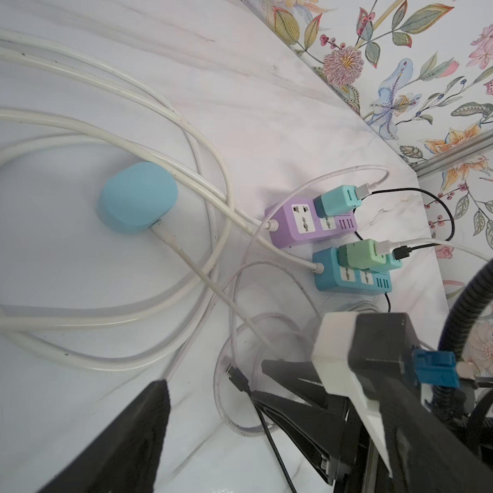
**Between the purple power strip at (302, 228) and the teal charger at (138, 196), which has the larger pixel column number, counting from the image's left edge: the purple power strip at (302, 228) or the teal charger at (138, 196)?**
the purple power strip

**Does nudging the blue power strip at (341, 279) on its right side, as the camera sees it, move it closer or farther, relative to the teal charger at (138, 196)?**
closer

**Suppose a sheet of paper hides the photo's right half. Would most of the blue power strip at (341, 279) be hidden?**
yes

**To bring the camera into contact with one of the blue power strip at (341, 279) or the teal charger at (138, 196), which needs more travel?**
the blue power strip

